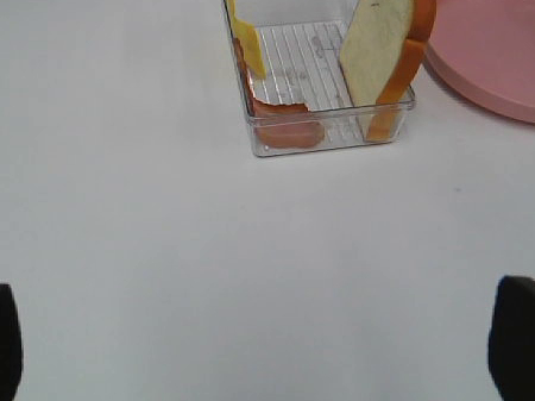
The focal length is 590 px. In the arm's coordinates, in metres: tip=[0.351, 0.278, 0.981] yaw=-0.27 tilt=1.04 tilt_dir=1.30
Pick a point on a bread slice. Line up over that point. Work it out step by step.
Bread slice: at (395, 13)
Spot straight below the gripper: below the image
Offset right in the image: about 0.109 m
Offset up in the image: about 0.311 m
Image right, in the arm's axes = (cos(yaw), sin(yaw)) = (cos(-0.27), sin(-0.27)) = (0.964, -0.267)
Image up, in the arm's axes = (-sin(yaw), cos(yaw)) = (0.267, 0.964)
Move = offset right * image right + offset up * image up = 0.109 * (0.964, -0.267) + 0.311 * (0.267, 0.964) = (0.188, 0.271) m
New position = tip + move = (0.351, 0.278) + (0.188, 0.271) = (0.539, 0.549) m
Distance to move = sqrt(0.188^2 + 0.271^2) = 0.330 m
Lined up already (within 0.02 m)? 0.330 >= 0.02, so no
